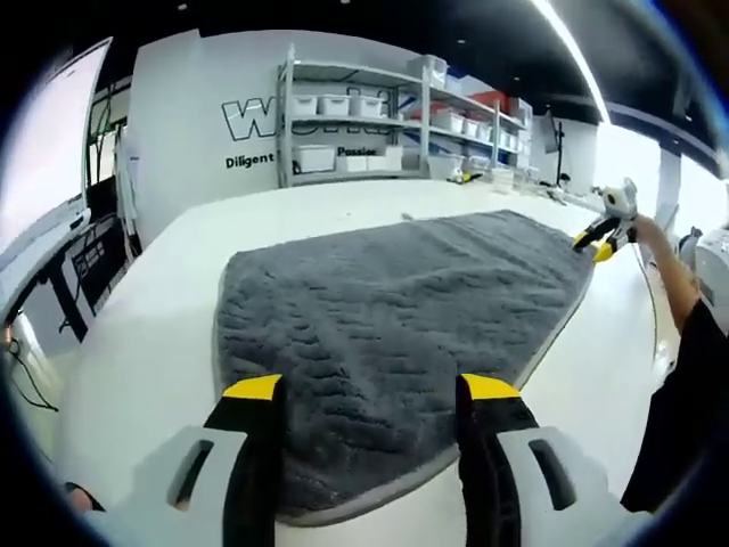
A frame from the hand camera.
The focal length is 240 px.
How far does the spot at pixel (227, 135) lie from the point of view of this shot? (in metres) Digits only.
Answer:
1.891
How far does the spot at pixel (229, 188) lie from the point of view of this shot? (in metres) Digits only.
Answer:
2.147
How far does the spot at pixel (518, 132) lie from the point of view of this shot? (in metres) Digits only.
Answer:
3.704
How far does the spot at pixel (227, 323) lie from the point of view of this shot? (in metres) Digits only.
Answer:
0.187
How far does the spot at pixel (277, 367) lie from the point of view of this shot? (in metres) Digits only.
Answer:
0.151
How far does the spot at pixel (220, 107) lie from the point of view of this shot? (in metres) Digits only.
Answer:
1.699
